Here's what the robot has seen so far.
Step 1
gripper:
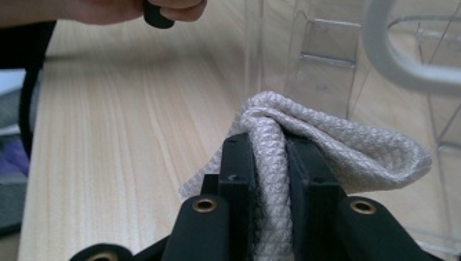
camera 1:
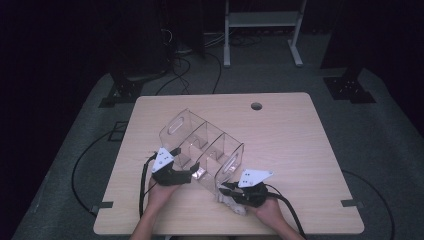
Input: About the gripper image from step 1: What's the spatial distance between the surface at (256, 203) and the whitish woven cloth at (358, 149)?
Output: About 4.0 centimeters apart.
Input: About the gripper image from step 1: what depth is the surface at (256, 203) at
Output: I'd say 8.5 centimeters.
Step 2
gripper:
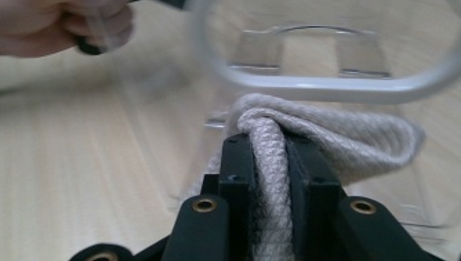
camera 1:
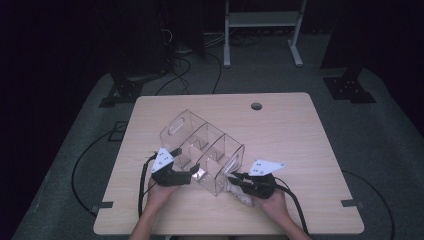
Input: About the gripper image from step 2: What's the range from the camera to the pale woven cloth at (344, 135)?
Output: 10.5 centimeters or so.
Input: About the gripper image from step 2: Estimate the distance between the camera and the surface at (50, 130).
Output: Around 24.0 centimeters.
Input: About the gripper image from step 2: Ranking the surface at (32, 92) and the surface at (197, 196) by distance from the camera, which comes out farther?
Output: The surface at (32, 92).
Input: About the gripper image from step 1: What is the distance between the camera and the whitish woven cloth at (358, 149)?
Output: Close to 9.9 centimeters.
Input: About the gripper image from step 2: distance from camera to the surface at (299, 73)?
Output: It's 27.5 centimeters away.
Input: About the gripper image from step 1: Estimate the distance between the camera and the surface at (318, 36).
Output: Roughly 29.2 centimeters.
